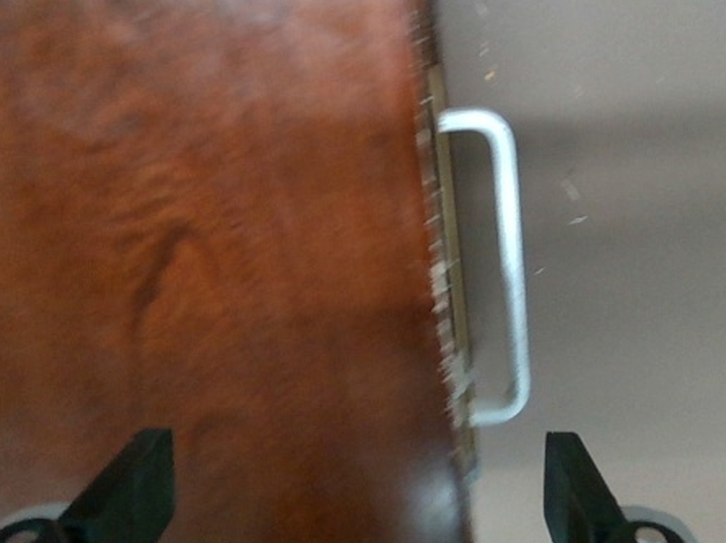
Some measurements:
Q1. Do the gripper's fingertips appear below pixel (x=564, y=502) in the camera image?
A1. No.

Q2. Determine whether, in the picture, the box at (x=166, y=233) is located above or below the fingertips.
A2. Above.

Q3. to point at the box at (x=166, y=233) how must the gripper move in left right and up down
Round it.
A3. Left: 8 centimeters, up: 4 centimeters.

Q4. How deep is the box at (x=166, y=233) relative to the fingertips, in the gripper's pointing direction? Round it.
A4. 9 centimeters.

